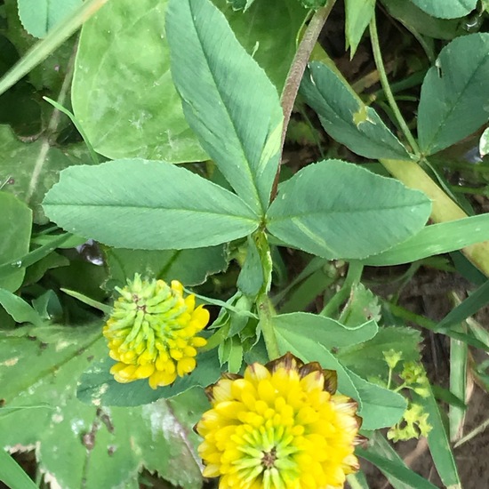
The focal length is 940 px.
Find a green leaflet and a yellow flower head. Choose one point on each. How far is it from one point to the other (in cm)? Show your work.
Green leaflet: at (147, 205), depth ≈ 9.8 cm
Yellow flower head: at (154, 332), depth ≈ 9.2 cm
Offset in the image plane ≈ 1.3 cm
Depth offset = 9.8 - 9.2 = 0.6 cm
Straight-line distance = √(offset in the image plane² + depth offset²) = √(1.3² + 0.6²) = 1.4 cm
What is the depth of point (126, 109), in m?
0.12
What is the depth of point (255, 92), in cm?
9.7
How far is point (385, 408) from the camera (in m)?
0.10
